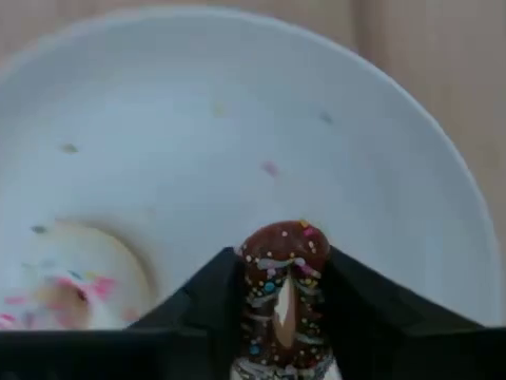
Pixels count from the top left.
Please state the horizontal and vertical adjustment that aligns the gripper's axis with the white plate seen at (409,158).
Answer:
4.1 cm right / 2.9 cm up
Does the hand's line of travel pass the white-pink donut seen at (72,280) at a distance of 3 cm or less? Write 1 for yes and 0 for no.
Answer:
0
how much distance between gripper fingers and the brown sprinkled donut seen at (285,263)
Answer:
2.5 cm
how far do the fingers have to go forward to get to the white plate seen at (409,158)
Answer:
0.6 cm
